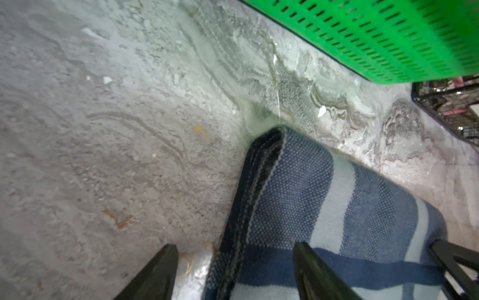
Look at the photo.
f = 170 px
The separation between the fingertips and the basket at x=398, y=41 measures 15.6cm.
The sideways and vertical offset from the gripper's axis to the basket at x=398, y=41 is 10.3cm right and 9.9cm up.
